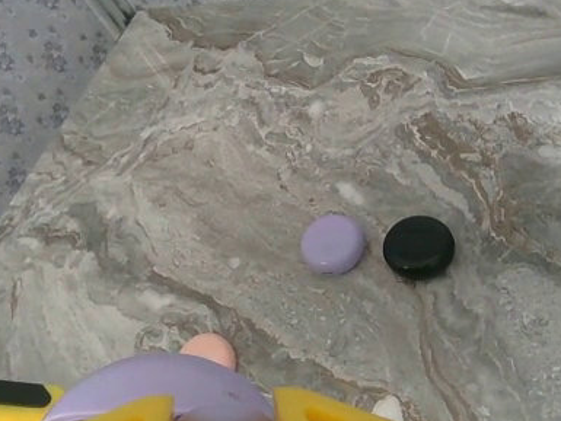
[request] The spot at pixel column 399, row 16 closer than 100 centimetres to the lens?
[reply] yep
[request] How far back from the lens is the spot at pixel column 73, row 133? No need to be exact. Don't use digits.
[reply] seventy-one centimetres
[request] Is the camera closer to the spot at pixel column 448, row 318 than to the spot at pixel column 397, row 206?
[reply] yep
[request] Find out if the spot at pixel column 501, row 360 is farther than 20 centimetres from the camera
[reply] yep
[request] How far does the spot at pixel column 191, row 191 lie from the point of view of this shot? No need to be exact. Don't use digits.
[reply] fifty-six centimetres
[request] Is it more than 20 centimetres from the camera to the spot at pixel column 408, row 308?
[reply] yep
